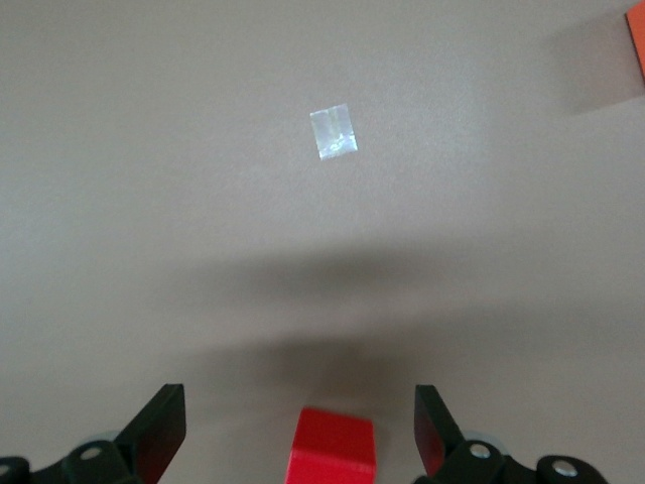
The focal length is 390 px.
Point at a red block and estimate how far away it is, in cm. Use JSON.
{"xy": [333, 448], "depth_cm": 22.7}
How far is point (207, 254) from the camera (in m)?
0.26
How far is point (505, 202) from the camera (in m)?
0.24
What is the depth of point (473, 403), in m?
0.26
